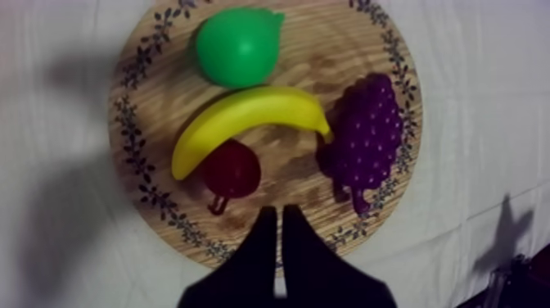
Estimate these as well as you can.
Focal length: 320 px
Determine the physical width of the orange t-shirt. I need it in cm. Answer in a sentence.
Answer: I'd need a view that shows the orange t-shirt, and this one doesn't.
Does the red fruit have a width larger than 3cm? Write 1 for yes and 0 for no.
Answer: 1
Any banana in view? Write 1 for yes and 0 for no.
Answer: 1
